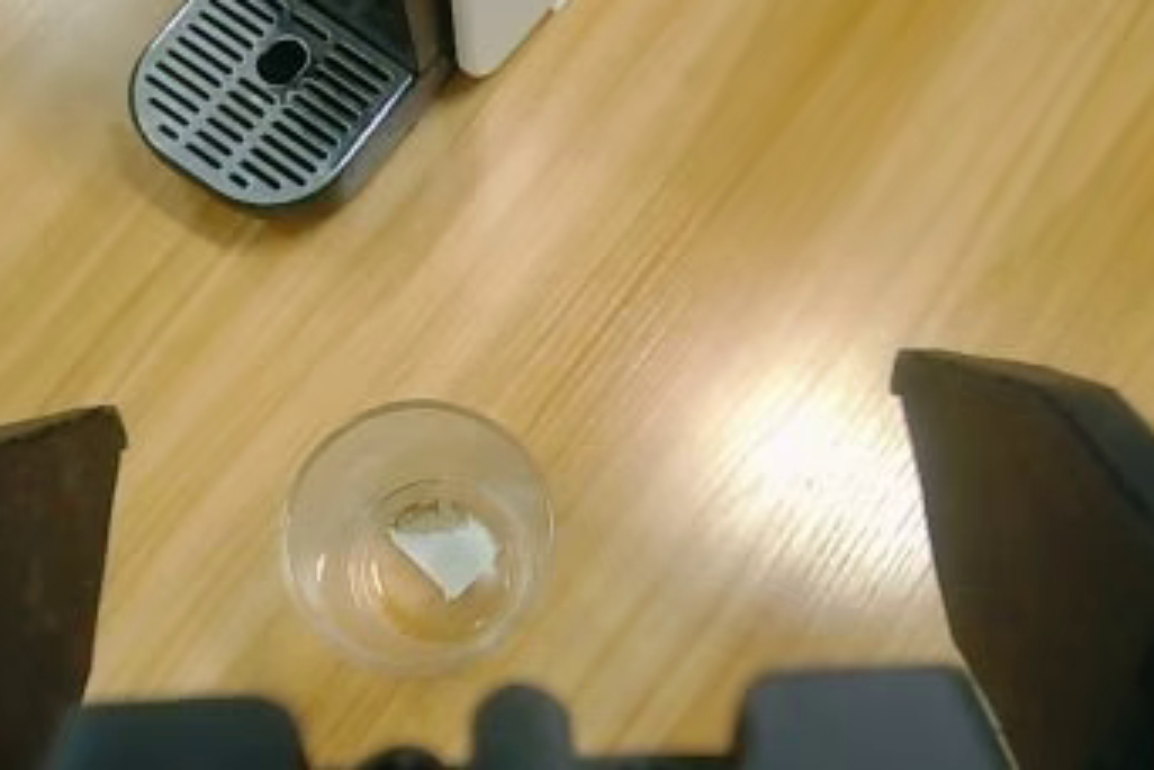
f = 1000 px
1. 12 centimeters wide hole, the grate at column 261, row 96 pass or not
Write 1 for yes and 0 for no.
1
